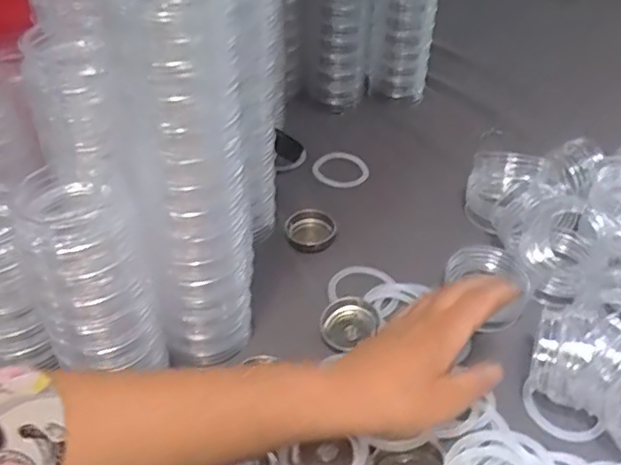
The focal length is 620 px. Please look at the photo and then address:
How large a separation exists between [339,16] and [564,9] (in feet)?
1.755

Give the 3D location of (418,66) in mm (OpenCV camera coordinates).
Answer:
(132, -203, 753)

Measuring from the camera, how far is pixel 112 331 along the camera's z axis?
14.56 inches

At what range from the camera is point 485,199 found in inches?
23.36

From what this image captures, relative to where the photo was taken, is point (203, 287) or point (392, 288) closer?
point (203, 287)

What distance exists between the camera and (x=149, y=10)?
296 millimetres

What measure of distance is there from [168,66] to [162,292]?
154mm

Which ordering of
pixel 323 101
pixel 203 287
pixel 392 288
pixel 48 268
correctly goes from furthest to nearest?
pixel 323 101 → pixel 392 288 → pixel 203 287 → pixel 48 268

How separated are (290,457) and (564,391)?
192mm

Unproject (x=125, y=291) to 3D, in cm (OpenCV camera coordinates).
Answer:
(-10.6, 3.4, 35.4)

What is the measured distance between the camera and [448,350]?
0.350 metres

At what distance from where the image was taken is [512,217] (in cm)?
52.6

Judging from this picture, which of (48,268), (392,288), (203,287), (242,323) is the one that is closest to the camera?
(48,268)

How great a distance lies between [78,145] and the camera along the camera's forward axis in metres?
0.373

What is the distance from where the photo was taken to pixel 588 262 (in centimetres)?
50.2

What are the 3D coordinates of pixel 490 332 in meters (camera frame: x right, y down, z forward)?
(0.144, 0.080, 0.493)

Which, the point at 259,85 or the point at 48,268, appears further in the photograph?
the point at 259,85

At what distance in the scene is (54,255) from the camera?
13.01 inches

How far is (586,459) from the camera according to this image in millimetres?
410

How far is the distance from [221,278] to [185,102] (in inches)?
5.04

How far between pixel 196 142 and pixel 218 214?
1.94 inches

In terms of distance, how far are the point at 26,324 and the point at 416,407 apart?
10.30 inches

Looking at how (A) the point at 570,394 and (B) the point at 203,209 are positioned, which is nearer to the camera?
(B) the point at 203,209
